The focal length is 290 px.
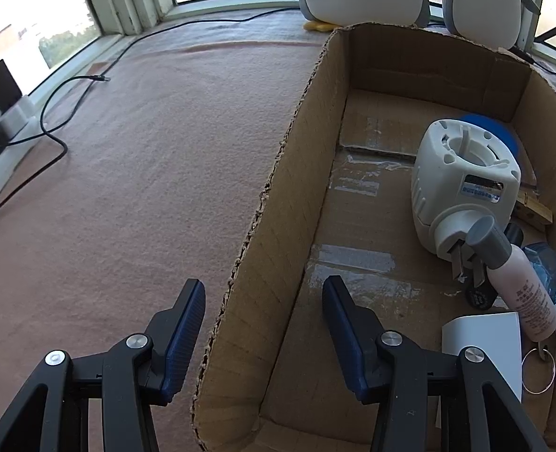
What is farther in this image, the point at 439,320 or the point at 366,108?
the point at 366,108

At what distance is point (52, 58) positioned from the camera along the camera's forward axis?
31.9cm

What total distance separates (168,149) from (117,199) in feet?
0.181

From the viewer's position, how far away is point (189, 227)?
0.167m

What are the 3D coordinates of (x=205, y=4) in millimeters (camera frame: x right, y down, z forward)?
(-132, -415, 417)

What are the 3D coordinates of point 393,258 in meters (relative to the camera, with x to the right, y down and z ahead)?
(0.058, 0.017, 0.138)

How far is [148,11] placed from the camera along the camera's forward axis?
0.403 m

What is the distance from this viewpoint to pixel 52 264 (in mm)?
160

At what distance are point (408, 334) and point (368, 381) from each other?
0.188ft

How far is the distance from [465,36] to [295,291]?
0.417 m

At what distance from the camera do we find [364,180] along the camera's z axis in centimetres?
16.7

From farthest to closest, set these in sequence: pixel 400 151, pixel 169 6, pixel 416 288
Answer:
pixel 169 6
pixel 400 151
pixel 416 288

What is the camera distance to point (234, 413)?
0.080 metres

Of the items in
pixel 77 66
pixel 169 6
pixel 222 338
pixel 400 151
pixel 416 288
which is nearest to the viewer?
pixel 222 338

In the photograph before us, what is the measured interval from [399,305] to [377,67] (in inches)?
7.21

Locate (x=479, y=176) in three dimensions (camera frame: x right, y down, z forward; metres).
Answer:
(0.084, -0.019, 0.098)

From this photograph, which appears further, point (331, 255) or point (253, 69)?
point (253, 69)

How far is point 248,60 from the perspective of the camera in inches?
10.95

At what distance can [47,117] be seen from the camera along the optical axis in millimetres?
289

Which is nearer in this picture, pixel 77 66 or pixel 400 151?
pixel 400 151

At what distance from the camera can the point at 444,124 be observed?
12.8cm

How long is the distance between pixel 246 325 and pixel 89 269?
0.435 ft

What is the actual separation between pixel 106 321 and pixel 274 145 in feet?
0.516
